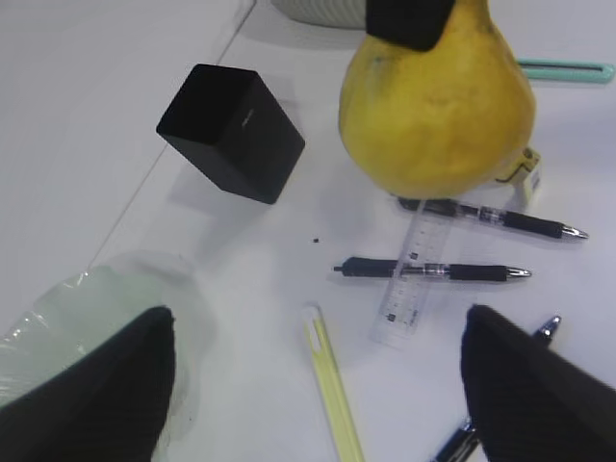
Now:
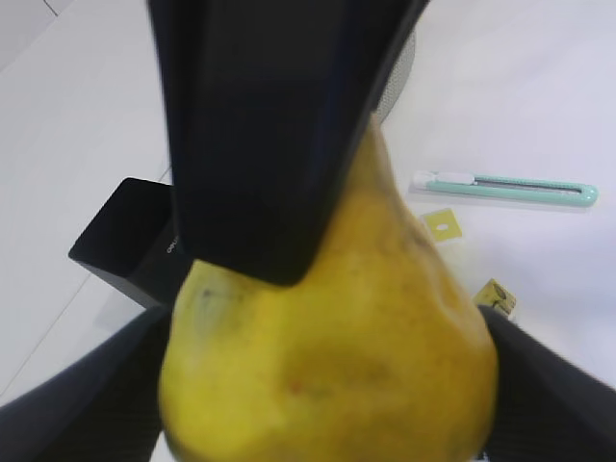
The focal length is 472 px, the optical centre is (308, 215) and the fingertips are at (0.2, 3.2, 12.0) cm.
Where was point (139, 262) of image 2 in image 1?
[221, 132]
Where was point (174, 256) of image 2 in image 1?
[248, 128]
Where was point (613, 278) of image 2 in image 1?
out of view
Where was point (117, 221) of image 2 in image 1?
[196, 100]
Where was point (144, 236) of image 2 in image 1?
[223, 111]
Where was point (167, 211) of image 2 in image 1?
[241, 89]
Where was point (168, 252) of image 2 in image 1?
[243, 126]
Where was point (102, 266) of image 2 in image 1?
[189, 137]
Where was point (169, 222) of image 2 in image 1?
[244, 98]
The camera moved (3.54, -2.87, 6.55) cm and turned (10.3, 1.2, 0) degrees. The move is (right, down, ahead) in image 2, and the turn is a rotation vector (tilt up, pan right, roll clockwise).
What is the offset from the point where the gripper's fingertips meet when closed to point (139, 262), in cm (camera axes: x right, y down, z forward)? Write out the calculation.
Same point in image 1: (221, 132)
Lens distortion: small
Without the rotation = (221, 132) rotated by (-10.3, -1.2, 0) degrees = (212, 218)
Shift in x = 212 - 139 = 73 px
Pixels from centre = 212 - 308 = -96 px
Depth = (focal length * move right - pixels from centre * move ahead) / shift = (472 * 3.54 - (-96) * 6.55) / 73 = (1670.88 - (-628.8)) / 73 = 2299.68 / 73 = 31.5 cm
Right of the camera = (x - centre x) * depth / focal length = (139 - 308) * 31.5 / 472 = -11.3 cm
Down from the camera = (y - centre y) * depth / focal length = (262 - 215) * 31.5 / 472 = 3.1 cm
Offset = (right, down, depth) - fingertips = (-11.3, 3.1, 31.5) - (0.2, 3.2, 12.0) = (-11.5, -0.1, 19.5) cm
Between the fingers? no
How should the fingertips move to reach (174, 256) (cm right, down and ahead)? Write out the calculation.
Same point in image 1: (248, 128)
Lens distortion: small
Without the rotation = (248, 128) rotated by (-10.3, -1.2, 0) degrees = (239, 214)
Shift in x = 239 - 174 = 65 px
Pixels from centre = 239 - 308 = -69 px
Depth = (focal length * move right - pixels from centre * move ahead) / shift = (472 * 3.54 - (-69) * 6.55) / 65 = (1670.88 - (-451.95)) / 65 = 2122.83 / 65 = 32.7 cm
Right of the camera = (x - centre x) * depth / focal length = (174 - 308) * 32.7 / 472 = -9.3 cm
Down from the camera = (y - centre y) * depth / focal length = (256 - 215) * 32.7 / 472 = 2.8 cm
Offset = (right, down, depth) - fingertips = (-9.3, 2.8, 32.7) - (0.2, 3.2, 12.0) = (-9.5, -0.4, 20.7) cm
Between the fingers? no
